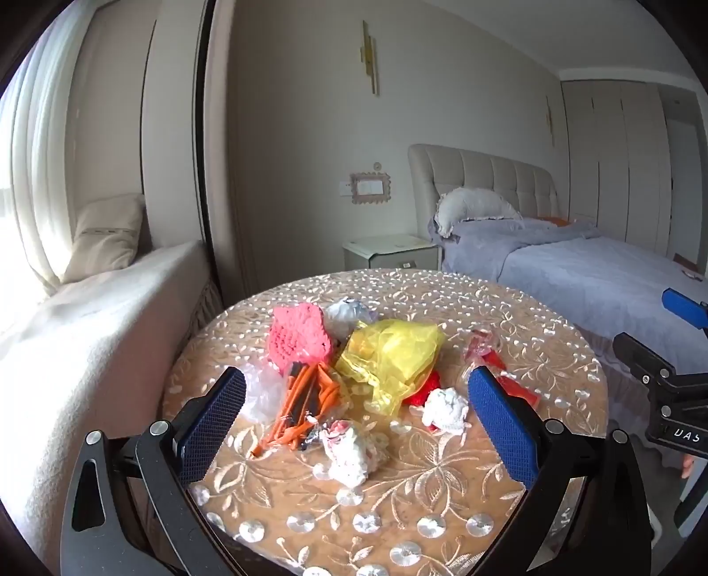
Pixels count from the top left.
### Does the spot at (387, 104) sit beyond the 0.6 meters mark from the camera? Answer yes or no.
yes

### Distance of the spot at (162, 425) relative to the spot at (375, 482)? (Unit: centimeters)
about 22.2 centimeters

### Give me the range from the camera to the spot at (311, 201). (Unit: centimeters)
about 151.5 centimeters

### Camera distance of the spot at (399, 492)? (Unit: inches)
about 8.1 inches

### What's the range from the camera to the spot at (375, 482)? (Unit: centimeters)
about 21.8 centimeters

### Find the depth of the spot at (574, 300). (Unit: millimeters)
about 812 millimeters

